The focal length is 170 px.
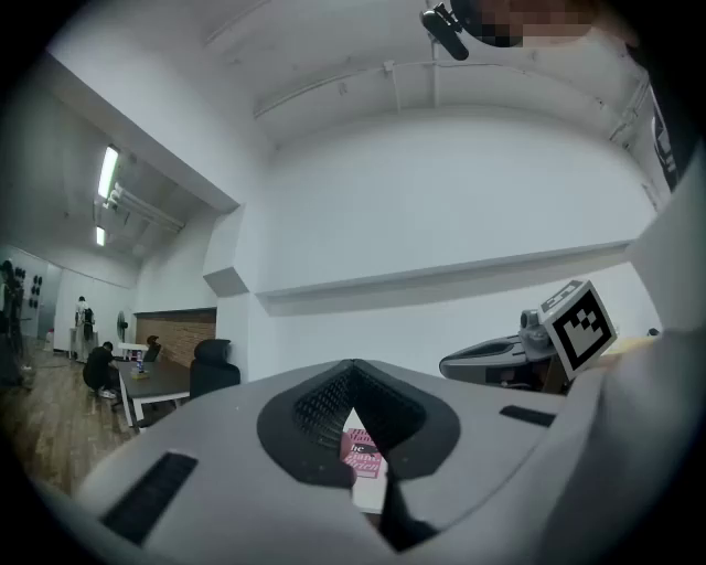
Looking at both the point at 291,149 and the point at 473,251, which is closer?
the point at 473,251

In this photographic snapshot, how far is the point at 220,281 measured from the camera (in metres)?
0.989

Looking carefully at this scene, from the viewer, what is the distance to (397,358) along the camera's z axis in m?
0.813

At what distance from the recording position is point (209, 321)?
4.811ft

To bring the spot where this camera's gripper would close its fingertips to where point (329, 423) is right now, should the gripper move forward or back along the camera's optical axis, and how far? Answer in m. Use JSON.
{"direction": "back", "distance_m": 0.036}

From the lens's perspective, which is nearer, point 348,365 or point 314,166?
point 348,365

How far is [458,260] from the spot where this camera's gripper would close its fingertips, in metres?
0.768

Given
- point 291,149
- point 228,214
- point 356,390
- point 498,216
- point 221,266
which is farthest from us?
point 291,149

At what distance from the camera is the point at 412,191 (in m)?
0.854

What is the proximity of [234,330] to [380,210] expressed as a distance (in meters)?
1.197

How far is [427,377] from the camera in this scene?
0.075 meters

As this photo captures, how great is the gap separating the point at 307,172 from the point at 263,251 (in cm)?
72.2

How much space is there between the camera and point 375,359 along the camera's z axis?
2.770ft

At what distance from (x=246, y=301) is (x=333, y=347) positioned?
0.637 m

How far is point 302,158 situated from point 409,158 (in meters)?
0.945

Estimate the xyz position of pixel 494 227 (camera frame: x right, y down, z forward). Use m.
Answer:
(0.716, -0.265, 0.668)

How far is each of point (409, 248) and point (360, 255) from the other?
0.249 meters

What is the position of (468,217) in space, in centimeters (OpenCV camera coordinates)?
(59.2, -32.1, 72.3)

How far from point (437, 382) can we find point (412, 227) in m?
0.836

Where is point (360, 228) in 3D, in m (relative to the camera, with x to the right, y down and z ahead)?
(0.042, -0.282, 0.885)

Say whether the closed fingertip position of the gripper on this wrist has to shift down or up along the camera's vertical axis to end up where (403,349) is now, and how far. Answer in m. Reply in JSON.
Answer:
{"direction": "down", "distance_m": 0.308}

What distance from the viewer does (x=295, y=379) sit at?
0.076 m

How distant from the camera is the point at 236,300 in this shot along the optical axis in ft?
3.327

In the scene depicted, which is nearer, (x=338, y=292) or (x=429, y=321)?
(x=429, y=321)

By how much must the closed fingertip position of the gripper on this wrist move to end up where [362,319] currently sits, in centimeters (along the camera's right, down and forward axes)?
(4.7, 16.7, 81.1)

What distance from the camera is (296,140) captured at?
4.730 ft

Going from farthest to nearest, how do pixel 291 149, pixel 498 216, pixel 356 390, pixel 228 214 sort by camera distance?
pixel 291 149 → pixel 228 214 → pixel 498 216 → pixel 356 390
